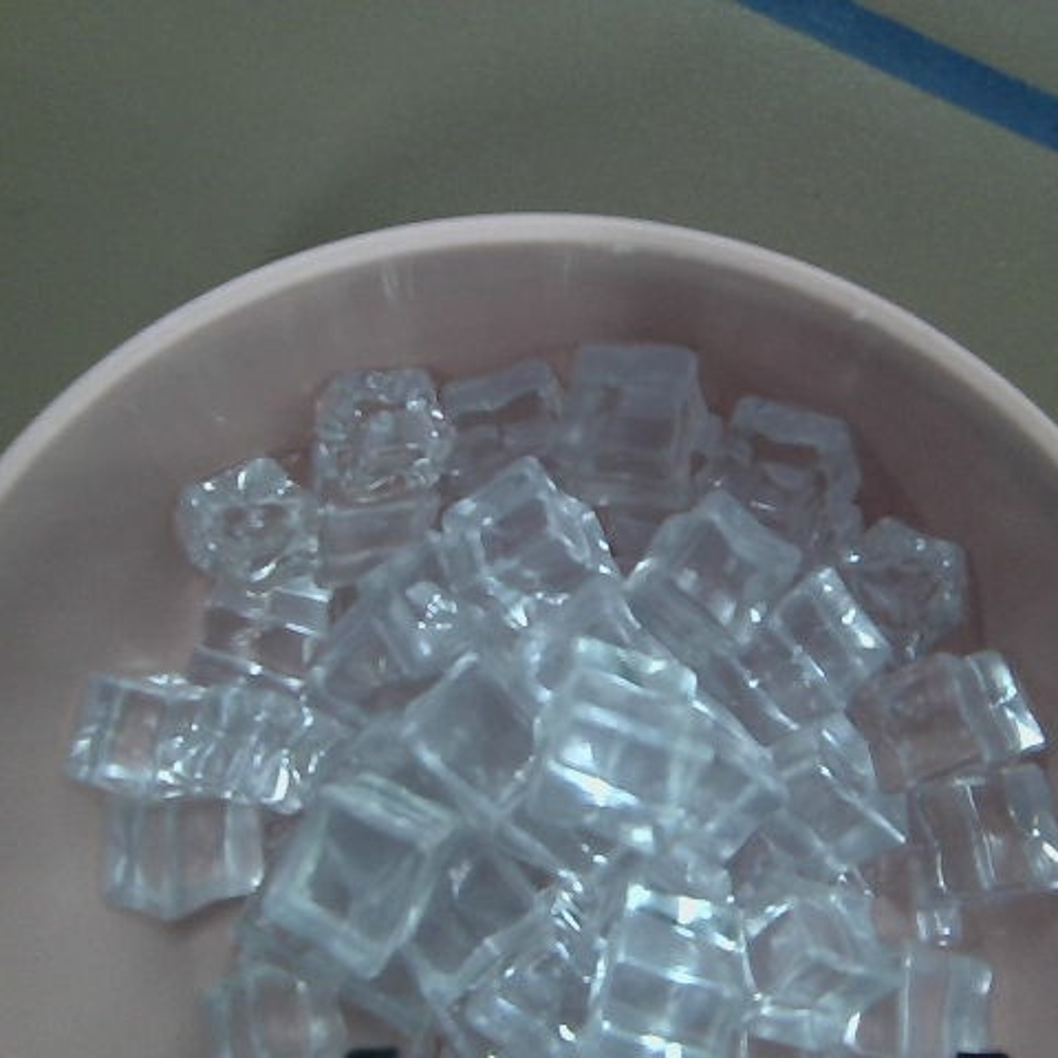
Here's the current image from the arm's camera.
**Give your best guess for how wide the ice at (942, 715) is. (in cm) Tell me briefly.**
The width of the ice at (942, 715) is 2.8 cm.

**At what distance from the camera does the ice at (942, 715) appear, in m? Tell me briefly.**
From where the picture was taken, the ice at (942, 715) is about 0.182 m away.

